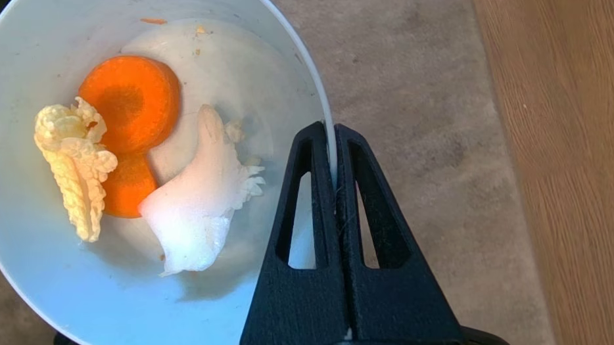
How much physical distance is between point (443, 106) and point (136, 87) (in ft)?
2.190

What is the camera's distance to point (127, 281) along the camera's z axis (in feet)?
0.495

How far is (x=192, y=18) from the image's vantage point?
15.0cm

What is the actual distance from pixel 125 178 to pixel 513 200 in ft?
2.475

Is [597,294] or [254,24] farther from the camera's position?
[597,294]

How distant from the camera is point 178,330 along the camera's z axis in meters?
0.136

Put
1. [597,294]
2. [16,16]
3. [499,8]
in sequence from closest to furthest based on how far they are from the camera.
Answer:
[16,16], [499,8], [597,294]

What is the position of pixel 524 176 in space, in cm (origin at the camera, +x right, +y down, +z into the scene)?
(39.0, 0.7, 76.6)

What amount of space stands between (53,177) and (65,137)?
2.3cm

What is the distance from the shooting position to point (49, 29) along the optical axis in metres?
0.133

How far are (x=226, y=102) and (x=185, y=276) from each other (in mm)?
68

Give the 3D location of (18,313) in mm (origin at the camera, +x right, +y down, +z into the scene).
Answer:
(-533, 259, 768)

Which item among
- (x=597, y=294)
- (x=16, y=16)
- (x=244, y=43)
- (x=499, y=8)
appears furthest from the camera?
(x=597, y=294)

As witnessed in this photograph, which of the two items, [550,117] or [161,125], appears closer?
[161,125]

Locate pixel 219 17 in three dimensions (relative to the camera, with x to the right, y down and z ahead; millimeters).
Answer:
(-31, -55, 147)

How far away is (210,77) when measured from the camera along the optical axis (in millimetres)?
158

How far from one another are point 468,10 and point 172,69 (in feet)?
2.278

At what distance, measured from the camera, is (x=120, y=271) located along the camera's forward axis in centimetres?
15.3

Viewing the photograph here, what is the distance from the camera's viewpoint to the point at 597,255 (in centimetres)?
79.3

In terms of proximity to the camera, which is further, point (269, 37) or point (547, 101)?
point (547, 101)

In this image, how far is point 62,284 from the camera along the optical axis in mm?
137

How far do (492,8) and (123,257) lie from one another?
756 millimetres

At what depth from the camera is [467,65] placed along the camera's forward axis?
73.2 centimetres
